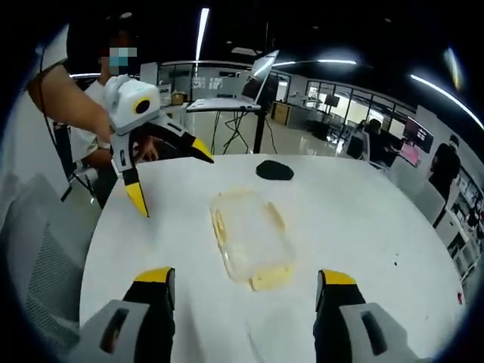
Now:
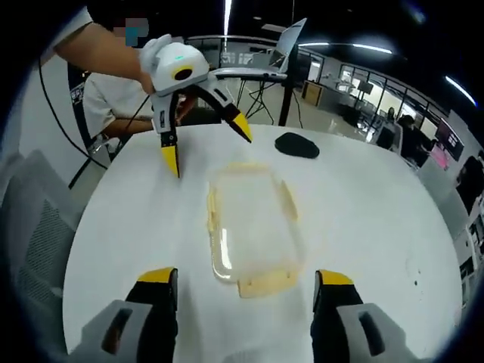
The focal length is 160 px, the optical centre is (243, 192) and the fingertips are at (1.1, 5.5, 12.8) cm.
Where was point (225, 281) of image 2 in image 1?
[239, 280]
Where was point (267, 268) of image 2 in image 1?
[268, 266]
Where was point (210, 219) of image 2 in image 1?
[219, 235]
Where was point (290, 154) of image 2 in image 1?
[270, 179]
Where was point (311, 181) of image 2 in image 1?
[291, 198]
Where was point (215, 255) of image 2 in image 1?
[227, 261]
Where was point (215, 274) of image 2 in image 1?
[229, 276]
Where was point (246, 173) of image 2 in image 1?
[237, 198]
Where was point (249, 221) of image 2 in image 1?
[248, 234]
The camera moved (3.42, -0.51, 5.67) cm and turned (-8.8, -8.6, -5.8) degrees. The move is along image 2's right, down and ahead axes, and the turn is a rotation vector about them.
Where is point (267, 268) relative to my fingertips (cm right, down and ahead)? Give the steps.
Same point in image 1: (268, 266)
Lens distortion: too large to triangulate
Estimated depth ~ 16.1 cm
Right of the camera ~ 2.7 cm
Down from the camera ~ 8.3 cm
Offset = (right, down, depth) - fingertips = (2.7, 8.3, 16.1) - (1.1, 5.5, 12.8) = (1.6, 2.8, 3.3) cm
Between the fingers? no
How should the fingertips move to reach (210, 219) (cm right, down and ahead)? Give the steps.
Same point in image 1: (219, 235)
Lens distortion: small
Corrected for the turn = (219, 235) rotated by (8.8, 8.6, 5.8) degrees = (241, 208)
Parallax in x = 241 - 210 = 31 px
Pixels from centre = 241 - 243 = -2 px
Depth = (focal length * move right - pixels from centre * move ahead) / parallax = (160 * 3.42 - (-2) * 5.67) / 31 = (547.2 - (-11.34)) / 31 = 558.54 / 31 = 18.0 cm
Right of the camera = (x - centre x) * depth / focal length = (210 - 243) * 18.0 / 160 = -3.7 cm
Down from the camera = (y - centre y) * depth / focal length = (219 - 192) * 18.0 / 160 = 3.0 cm
Offset = (right, down, depth) - fingertips = (-3.7, 3.0, 18.0) - (1.1, 5.5, 12.8) = (-4.8, -2.5, 5.2) cm
Between the fingers? no
